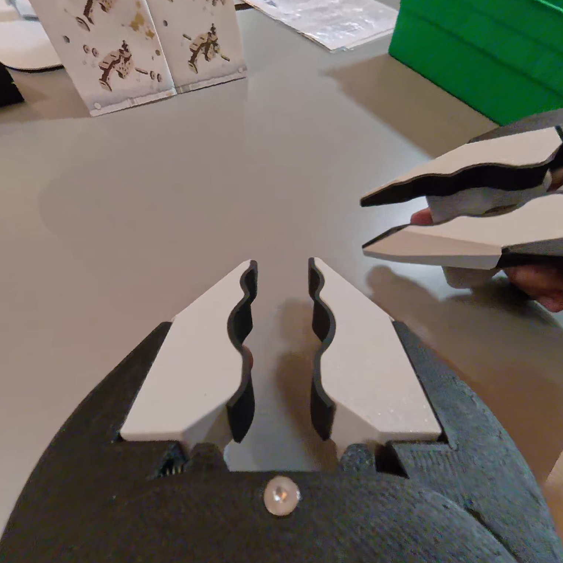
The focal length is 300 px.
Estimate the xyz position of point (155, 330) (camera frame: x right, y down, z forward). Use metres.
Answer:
(-0.039, 0.015, 0.092)

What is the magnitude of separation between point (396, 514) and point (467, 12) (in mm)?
475

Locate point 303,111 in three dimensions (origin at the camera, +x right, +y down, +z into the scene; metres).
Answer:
(0.024, -0.181, 0.326)

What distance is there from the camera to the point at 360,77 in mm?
384

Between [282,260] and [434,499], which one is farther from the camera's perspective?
[282,260]

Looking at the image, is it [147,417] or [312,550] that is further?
[147,417]

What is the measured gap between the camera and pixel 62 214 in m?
0.217

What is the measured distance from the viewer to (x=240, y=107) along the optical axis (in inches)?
12.45

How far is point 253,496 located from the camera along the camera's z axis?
49 mm

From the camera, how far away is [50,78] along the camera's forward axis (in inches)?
11.89

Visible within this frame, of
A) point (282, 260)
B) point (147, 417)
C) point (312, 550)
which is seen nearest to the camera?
point (312, 550)

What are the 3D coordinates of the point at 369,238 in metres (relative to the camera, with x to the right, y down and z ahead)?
(0.072, -0.034, 0.240)

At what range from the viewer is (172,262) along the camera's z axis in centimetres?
20.7

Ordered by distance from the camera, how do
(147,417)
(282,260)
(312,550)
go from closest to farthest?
(312,550), (147,417), (282,260)

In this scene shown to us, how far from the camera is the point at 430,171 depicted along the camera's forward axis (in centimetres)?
16.8

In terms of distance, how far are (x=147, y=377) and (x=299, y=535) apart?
0.051 metres

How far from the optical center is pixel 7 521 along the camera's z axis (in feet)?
0.413

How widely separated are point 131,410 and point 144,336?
4.70 inches

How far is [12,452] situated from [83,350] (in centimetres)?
5.3

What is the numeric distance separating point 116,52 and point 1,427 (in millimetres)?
302

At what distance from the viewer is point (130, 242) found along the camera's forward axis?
0.694ft

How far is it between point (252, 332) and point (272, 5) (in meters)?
0.527
